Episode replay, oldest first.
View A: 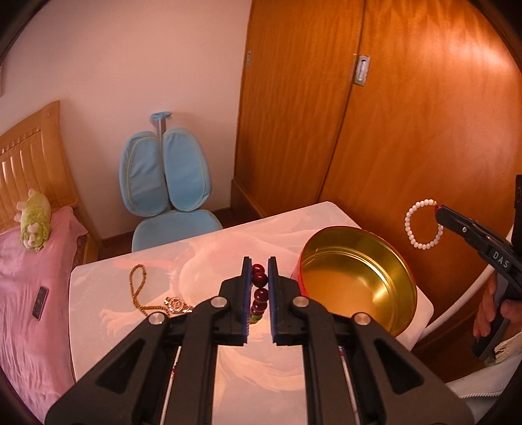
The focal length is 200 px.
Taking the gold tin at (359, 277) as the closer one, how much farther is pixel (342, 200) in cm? Close to 26.6 cm.
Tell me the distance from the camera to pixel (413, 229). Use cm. Roughly 44.0 cm from the viewpoint.
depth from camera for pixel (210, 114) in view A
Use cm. I'd say 105.2 cm.
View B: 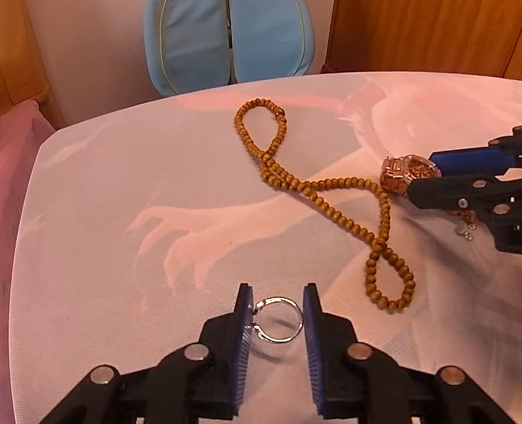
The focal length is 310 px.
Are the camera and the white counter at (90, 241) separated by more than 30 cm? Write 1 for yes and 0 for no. 0
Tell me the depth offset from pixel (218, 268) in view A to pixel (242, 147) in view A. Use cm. by 80.1 cm
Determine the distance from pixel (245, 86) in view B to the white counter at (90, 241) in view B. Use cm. 19.1 cm or so.
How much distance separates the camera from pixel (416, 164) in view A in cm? Around 39.5 cm.
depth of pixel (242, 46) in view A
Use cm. It's about 84.6 cm away.
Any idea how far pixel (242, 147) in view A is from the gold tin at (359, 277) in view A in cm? About 103.2 cm.
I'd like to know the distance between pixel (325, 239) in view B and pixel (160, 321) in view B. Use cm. My estimate is 9.6 cm.
